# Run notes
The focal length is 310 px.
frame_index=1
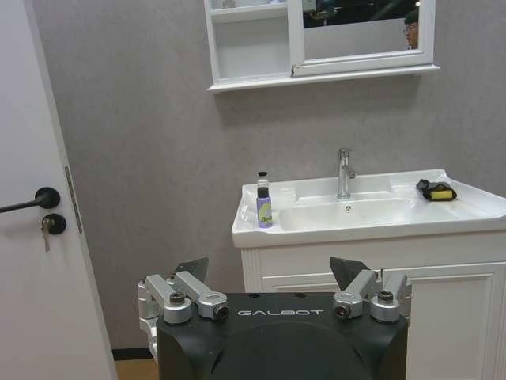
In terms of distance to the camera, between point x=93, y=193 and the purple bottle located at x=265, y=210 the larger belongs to point x=93, y=193.
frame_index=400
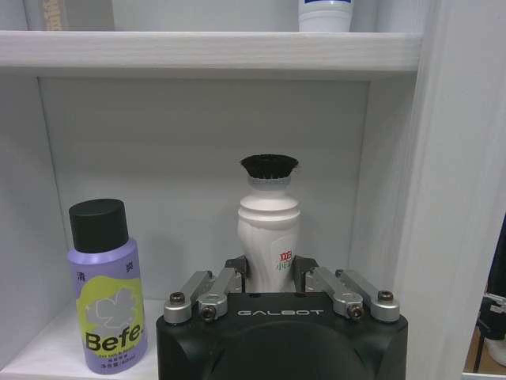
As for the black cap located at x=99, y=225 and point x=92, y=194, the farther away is point x=92, y=194.
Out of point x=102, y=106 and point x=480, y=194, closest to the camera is point x=480, y=194.
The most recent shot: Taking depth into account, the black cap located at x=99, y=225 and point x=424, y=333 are 200 millimeters apart.
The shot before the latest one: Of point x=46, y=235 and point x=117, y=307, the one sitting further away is point x=117, y=307.
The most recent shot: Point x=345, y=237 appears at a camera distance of 277 millimeters.
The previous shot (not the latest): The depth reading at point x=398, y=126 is 1187 millimeters.
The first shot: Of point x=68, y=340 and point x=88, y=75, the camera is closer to point x=68, y=340.
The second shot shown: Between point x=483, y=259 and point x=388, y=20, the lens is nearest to point x=483, y=259.
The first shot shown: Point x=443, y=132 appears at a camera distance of 1188 millimeters.
